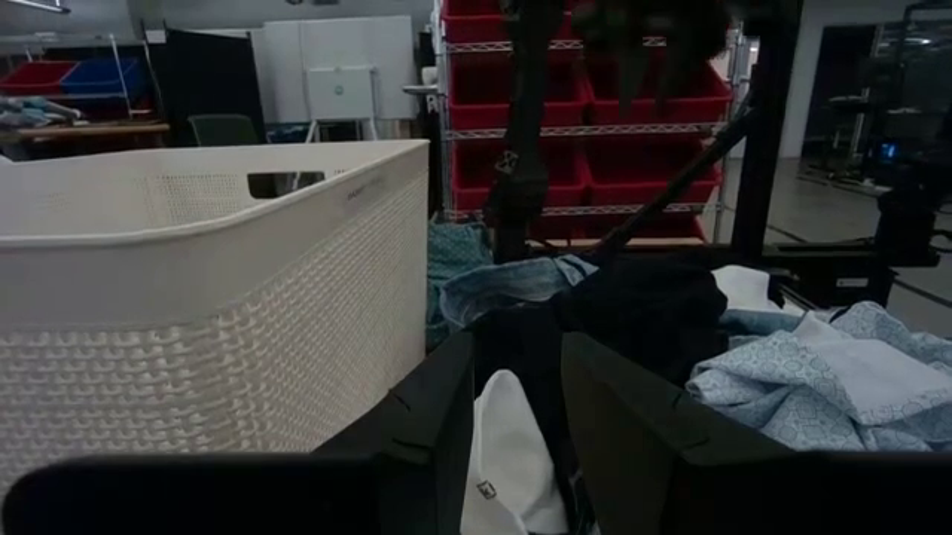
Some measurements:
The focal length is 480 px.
Exercise: find the lateral displacement from the fingertips to the white bin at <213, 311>.
Answer:
left by 8.8 centimetres
What advance is still needed to bring the fingertips level with the white bin?
Answer:
3.0 centimetres
Let me know if the white cloth at <527, 500> or the light blue cloth at <497, 287> is nearer to the fingertips.
Answer:
the white cloth
